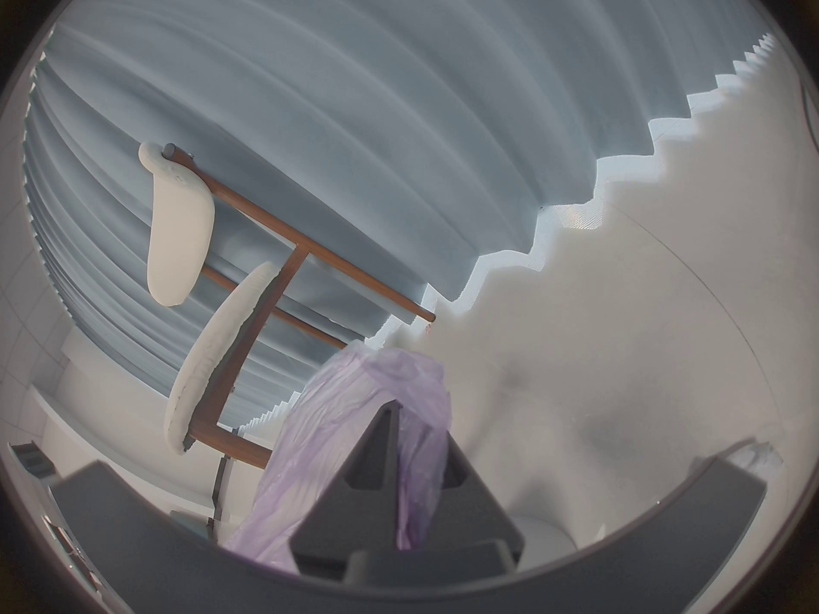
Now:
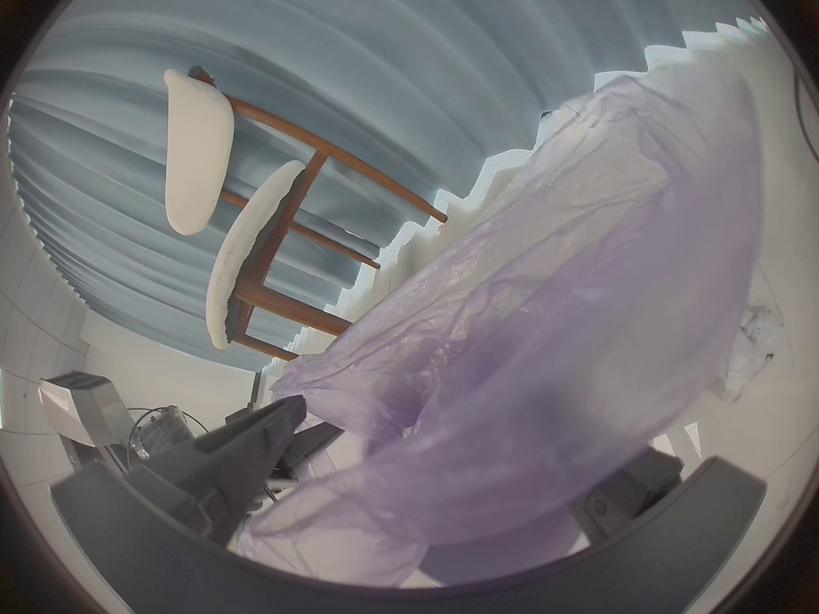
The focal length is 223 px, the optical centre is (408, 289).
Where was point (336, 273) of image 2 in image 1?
[317, 359]
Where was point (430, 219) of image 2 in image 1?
[416, 318]
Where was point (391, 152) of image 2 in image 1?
[377, 247]
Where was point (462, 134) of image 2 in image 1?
[452, 232]
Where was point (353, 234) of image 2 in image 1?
[337, 323]
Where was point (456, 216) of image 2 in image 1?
[445, 317]
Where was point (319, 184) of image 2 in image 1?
[303, 273]
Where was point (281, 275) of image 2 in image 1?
[262, 354]
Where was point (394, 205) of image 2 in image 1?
[377, 301]
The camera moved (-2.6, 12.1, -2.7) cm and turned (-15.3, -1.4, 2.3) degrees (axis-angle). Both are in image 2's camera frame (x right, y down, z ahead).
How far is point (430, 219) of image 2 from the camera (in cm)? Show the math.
Same point in image 1: (416, 318)
Lens distortion: small
Corrected for the turn = (416, 318) rotated by (15.3, 1.4, -2.3) degrees = (421, 258)
Disparity in y = 258 − 219 = 39 px
Pixels from centre = 258 − 289 = -31 px
Depth = (focal length × move down − pixels from centre × move ahead) / disparity = (223 × 12.1 − (-31) × (-2.7)) / 39 = (2698.3 − 83.7) / 39 = 2614.6 / 39 = 67.0 cm
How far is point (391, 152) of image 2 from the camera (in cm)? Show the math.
Same point in image 1: (377, 247)
Lens distortion: too large to triangulate
Estimated depth ≈ 55.1 cm
